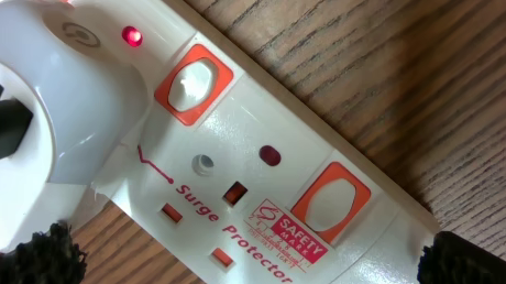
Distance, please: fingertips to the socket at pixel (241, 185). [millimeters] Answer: around 21 millimeters
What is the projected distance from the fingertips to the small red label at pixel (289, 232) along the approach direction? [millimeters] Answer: around 13 millimeters
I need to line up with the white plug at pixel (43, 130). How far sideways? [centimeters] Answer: left 4.8 centimeters
